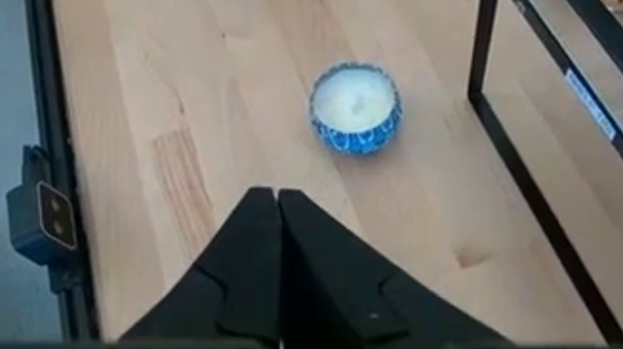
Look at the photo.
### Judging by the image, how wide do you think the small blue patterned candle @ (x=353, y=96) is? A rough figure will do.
61 mm

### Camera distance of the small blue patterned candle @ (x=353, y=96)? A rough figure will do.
431 mm

